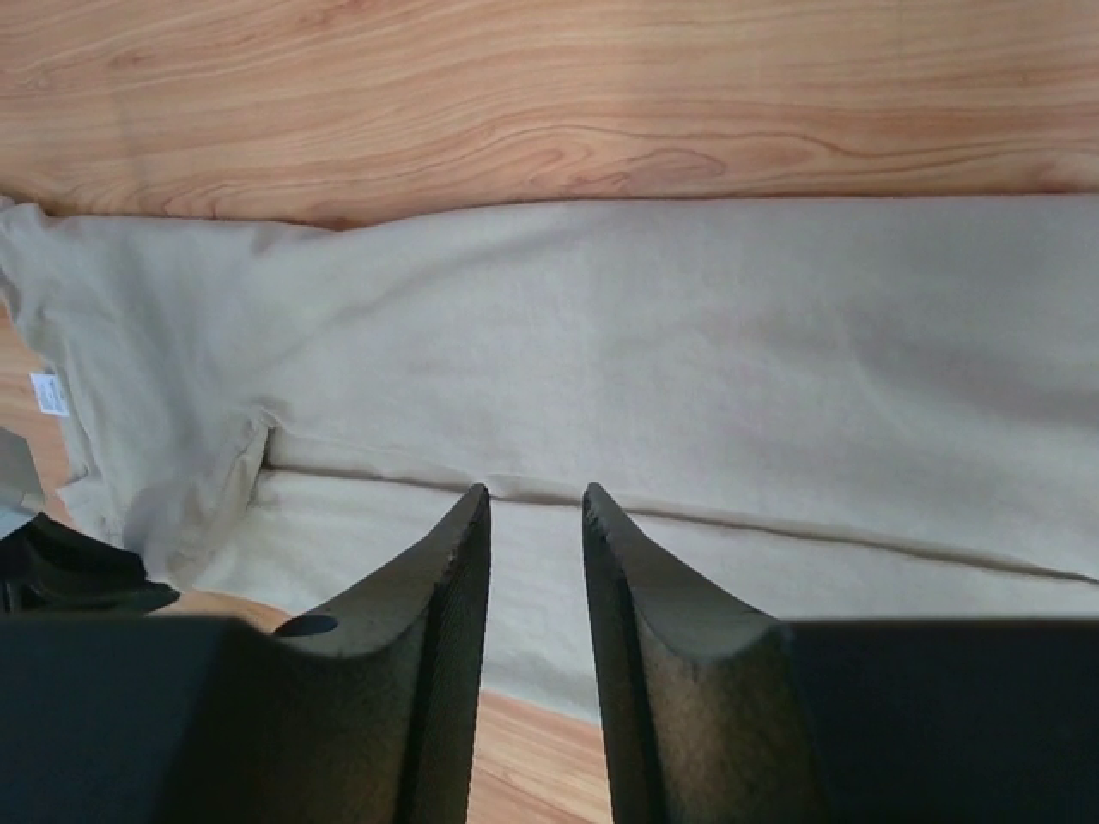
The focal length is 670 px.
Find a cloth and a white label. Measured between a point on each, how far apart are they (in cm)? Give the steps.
Cloth: at (833, 395), depth ≈ 19.9 cm
White label: at (47, 387), depth ≈ 45.8 cm
Difference across the image ≈ 43.2 cm
Depth difference = 45.8 - 19.9 = 25.9 cm
Distance = √(difference across the image² + depth difference²) = √(43.2² + 25.9²) = 50.4 cm
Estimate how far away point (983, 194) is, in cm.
16.7
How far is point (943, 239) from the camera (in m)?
0.173
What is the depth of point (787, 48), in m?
0.177
